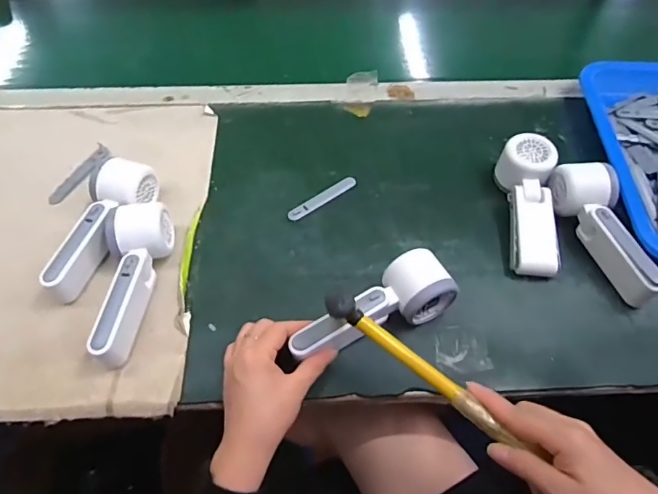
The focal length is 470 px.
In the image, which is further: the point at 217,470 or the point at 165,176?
the point at 165,176

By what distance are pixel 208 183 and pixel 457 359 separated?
0.349 metres

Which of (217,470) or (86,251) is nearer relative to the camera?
(217,470)

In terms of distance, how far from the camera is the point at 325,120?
24.60 inches

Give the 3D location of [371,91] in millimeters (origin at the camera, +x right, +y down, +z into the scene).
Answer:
(60, -218, 663)

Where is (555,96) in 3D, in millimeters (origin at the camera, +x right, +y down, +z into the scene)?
(318, -211, 661)

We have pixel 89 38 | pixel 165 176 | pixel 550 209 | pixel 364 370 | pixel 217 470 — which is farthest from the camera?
pixel 89 38

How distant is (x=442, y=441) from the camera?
0.469 m

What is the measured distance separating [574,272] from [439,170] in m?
0.193

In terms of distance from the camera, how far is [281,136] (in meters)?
0.603

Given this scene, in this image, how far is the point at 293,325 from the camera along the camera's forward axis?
424 mm

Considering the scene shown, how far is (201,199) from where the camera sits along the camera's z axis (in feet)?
1.828

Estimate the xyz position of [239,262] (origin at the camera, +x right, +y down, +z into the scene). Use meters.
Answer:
(-0.098, 0.017, 0.514)

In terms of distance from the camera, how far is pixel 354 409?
1.670 ft

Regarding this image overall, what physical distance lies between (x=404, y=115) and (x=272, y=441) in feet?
1.462

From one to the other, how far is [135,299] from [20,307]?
0.413ft

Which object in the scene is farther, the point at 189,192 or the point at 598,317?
the point at 189,192

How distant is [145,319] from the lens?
46.4 cm

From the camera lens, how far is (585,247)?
0.512m

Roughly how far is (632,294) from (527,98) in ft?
1.023

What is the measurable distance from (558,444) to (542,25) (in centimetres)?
147.3

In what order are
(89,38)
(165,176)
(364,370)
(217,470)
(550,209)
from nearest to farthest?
1. (217,470)
2. (364,370)
3. (550,209)
4. (165,176)
5. (89,38)

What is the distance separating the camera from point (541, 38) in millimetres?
1483
